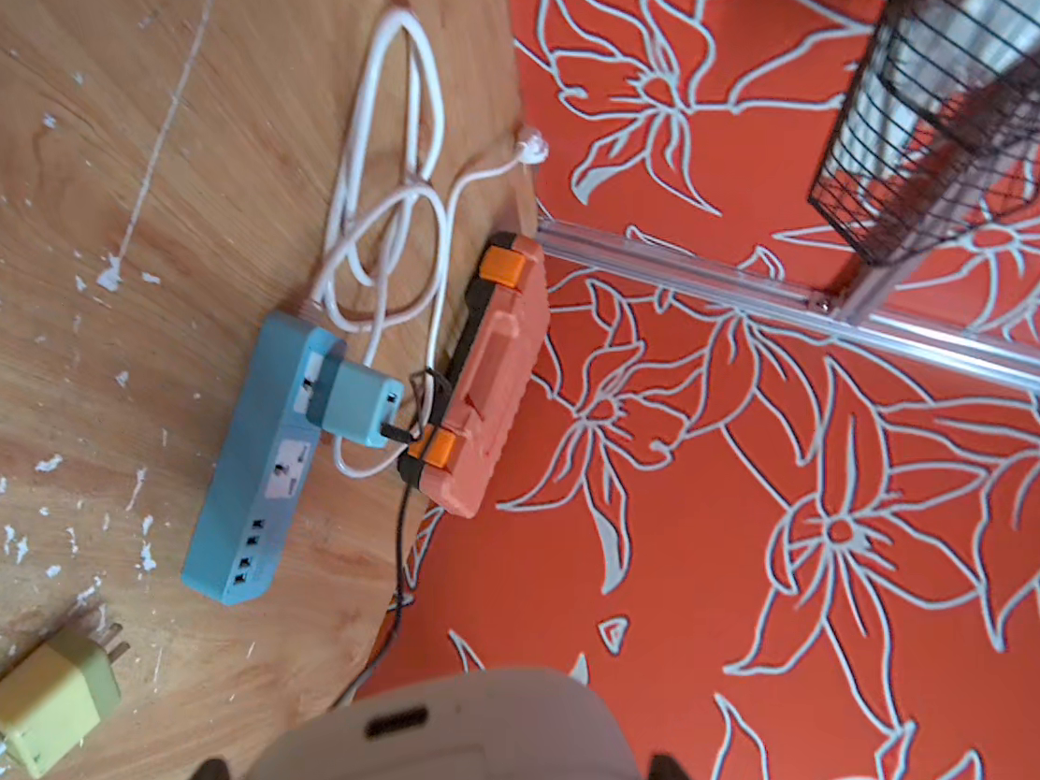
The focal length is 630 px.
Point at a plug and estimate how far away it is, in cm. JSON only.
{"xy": [53, 699], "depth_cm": 26.7}
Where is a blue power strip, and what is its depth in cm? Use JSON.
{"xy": [271, 441], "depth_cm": 35.2}
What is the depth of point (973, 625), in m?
0.678
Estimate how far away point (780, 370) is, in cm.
79.4
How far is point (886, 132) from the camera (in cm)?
36.6
